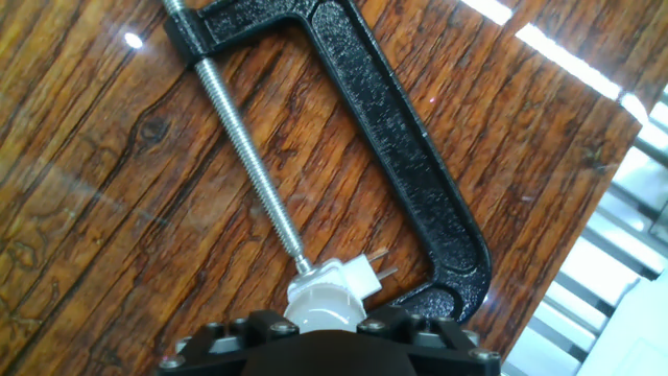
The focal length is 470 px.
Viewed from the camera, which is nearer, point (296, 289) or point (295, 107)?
point (296, 289)

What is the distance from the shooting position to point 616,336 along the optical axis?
0.354 metres

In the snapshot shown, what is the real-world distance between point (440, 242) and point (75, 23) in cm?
32.5

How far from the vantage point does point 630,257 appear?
356 mm

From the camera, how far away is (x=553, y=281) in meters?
0.357

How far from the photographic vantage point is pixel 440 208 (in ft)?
1.138

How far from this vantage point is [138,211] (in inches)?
14.25

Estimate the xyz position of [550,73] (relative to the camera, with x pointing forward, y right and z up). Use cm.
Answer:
(35.9, 16.2, 8.3)

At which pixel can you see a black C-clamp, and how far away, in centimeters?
(397, 157), 34.9 centimeters

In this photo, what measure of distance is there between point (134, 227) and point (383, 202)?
0.192 m

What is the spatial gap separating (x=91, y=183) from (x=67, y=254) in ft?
0.187

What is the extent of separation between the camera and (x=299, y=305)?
0.772 feet

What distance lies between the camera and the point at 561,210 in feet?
1.172

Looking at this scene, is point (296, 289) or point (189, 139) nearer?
point (296, 289)

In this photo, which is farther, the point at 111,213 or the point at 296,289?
the point at 111,213

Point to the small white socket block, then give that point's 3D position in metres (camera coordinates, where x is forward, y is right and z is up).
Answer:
(353, 276), at (0.341, 0.012, -0.067)

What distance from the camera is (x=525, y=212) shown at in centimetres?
35.7

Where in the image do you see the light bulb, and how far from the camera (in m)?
(319, 309), 0.226 m

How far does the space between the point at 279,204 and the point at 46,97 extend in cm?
20.1

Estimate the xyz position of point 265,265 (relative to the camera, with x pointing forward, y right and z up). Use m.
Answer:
(0.359, -0.055, -0.063)
